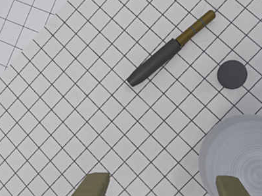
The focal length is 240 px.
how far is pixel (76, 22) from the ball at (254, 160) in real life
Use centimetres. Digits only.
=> 14.9
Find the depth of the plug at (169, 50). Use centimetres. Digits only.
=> 14.9
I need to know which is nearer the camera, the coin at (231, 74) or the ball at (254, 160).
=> ball
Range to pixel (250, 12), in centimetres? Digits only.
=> 14.5
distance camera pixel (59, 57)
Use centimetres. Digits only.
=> 18.2
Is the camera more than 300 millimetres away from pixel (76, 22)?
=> nope
